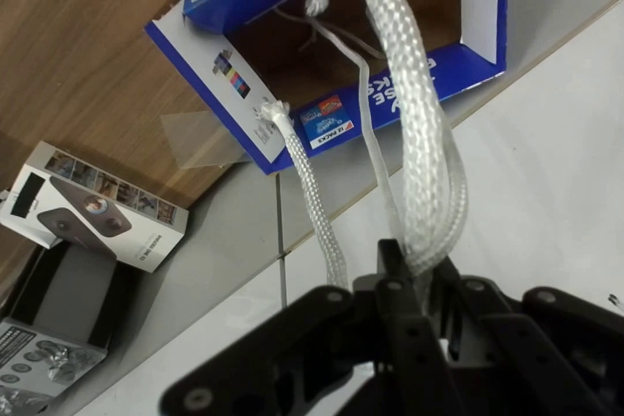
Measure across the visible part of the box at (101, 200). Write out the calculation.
True size ≈ 12.0 cm
Edge pixels: (80, 244), (113, 176)
Apparent size = √((113 - 80)² + (244 - 176)²) = 76 px
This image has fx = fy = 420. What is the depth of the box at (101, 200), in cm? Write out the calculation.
Depth = focal length · true size / apparent size = 420 · 12.0 / 76 = 66.3 cm
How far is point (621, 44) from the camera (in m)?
0.319
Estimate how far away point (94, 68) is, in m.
0.548
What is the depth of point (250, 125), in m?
0.389
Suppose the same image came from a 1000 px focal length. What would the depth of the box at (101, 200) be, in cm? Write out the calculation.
Depth = focal length · true size / apparent size = 1000 · 12.0 / 76 = 157.9 cm
